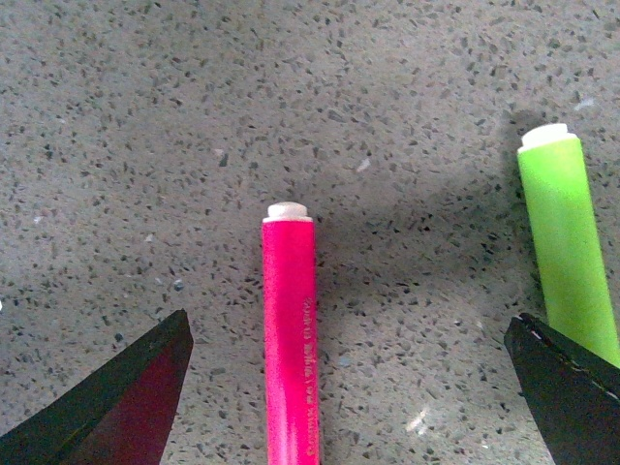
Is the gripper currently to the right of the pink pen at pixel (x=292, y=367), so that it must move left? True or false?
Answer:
true
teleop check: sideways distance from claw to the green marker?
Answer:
60 millimetres to the right
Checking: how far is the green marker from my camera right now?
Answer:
100 millimetres
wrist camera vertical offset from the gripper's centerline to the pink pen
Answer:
17 millimetres down
